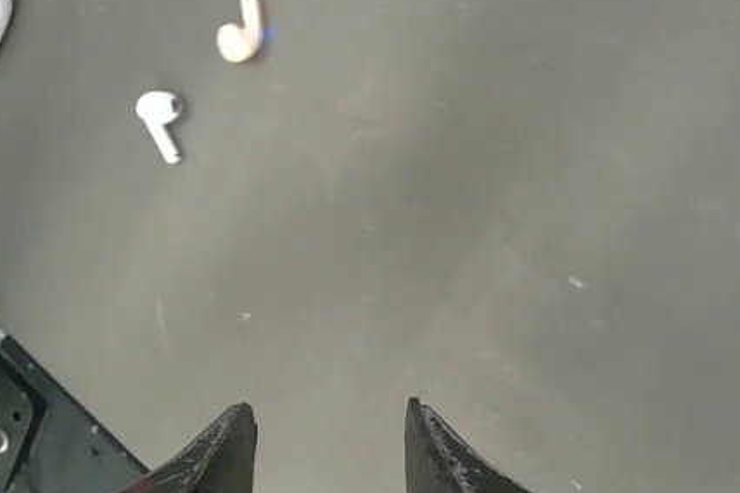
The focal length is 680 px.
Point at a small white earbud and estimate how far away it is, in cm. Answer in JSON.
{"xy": [237, 42], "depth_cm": 28.3}
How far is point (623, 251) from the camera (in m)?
0.229
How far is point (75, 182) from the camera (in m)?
0.345
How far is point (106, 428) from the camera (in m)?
0.353
